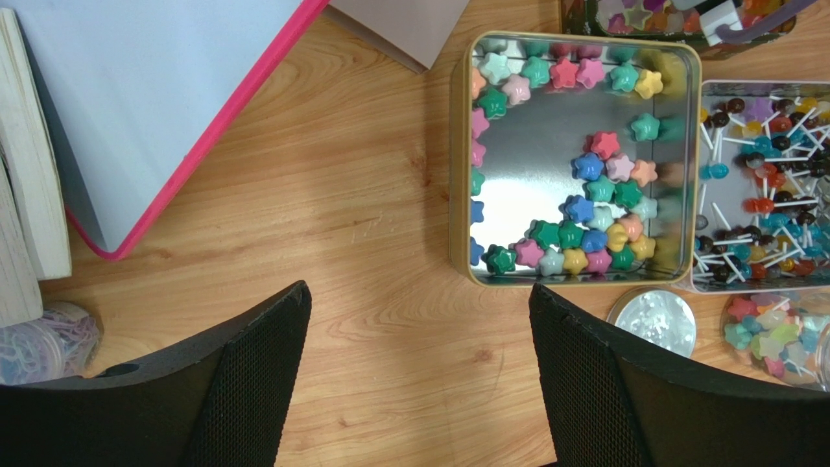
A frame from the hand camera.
How distant is the gold tin @ (534, 140) from the gripper fingertips, in mm? Just the number. 249
How distant is the round lid @ (650, 312) from the gripper fingertips, in mm? Just the number. 309
